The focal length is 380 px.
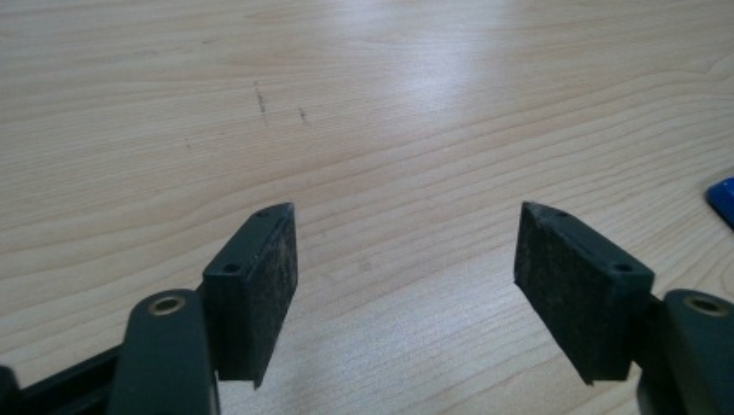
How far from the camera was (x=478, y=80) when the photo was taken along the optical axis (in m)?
0.246

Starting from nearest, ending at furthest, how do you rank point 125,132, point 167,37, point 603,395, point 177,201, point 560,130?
point 603,395 < point 177,201 < point 125,132 < point 560,130 < point 167,37

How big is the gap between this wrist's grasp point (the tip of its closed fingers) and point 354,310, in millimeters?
52

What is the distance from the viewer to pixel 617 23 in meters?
0.304

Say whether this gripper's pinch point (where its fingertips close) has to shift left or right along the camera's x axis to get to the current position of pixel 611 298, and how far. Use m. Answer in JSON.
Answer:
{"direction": "right", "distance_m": 0.034}

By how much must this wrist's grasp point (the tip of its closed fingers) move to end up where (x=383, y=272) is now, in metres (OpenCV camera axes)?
(-0.003, 0.020, 0.047)

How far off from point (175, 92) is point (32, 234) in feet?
0.342

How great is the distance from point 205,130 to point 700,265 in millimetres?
252

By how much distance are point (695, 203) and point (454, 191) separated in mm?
127

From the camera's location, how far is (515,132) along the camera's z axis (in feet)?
0.715

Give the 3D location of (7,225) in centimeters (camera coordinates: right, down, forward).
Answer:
(-15.6, 0.8, 16.2)

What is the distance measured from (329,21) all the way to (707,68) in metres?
0.277

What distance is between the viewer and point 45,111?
204 millimetres

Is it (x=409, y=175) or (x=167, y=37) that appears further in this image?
(x=167, y=37)

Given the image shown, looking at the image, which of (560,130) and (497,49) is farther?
(497,49)

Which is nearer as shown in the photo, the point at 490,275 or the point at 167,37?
the point at 490,275

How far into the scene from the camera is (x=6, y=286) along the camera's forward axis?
5.77 inches

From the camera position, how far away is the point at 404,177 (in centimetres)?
19.3

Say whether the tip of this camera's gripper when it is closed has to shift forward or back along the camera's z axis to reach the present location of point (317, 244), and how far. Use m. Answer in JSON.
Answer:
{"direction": "forward", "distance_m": 0.053}

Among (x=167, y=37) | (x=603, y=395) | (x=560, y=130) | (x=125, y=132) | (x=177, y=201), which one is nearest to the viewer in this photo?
(x=603, y=395)

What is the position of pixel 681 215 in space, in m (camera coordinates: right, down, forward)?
(0.159, 0.004, 0.189)

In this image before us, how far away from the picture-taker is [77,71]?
225 millimetres

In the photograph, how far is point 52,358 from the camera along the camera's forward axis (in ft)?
0.434

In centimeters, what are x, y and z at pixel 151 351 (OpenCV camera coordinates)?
(-3.2, 2.2, 5.6)

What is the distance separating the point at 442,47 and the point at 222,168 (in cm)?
17.6

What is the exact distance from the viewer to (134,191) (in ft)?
0.579

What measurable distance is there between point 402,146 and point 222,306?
0.153m
